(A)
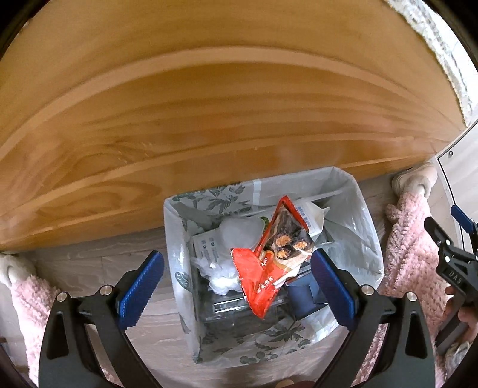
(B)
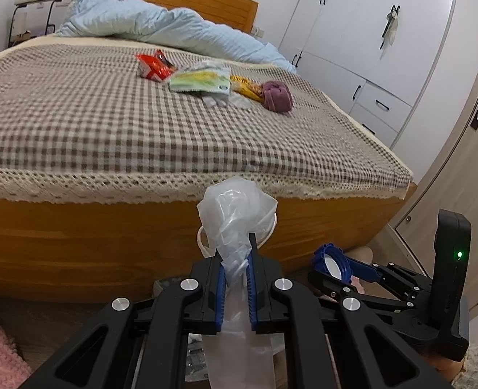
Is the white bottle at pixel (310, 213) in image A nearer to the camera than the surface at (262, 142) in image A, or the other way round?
Closer: the surface at (262, 142) in image A
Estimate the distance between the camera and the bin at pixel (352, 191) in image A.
Around 22.7 cm.
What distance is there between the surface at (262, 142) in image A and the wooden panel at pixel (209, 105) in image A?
I get 6.2 cm.
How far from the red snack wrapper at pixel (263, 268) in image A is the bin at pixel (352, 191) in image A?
roughly 16.9 cm
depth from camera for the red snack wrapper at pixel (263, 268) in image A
Estimated at 18.8 cm.
